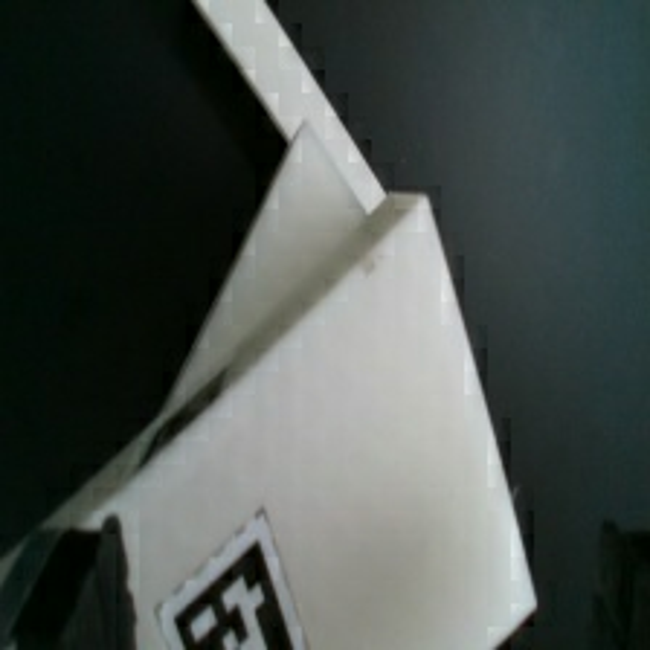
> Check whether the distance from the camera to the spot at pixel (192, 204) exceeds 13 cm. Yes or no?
Yes
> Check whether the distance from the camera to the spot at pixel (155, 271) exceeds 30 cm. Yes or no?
No
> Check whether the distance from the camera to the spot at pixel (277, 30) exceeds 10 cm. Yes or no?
Yes
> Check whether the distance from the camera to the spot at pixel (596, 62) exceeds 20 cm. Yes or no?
Yes
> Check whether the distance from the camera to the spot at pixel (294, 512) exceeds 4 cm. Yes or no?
Yes
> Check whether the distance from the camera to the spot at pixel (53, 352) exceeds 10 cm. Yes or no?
Yes
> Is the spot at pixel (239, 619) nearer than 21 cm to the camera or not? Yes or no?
Yes
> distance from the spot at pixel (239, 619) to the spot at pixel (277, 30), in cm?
16.3
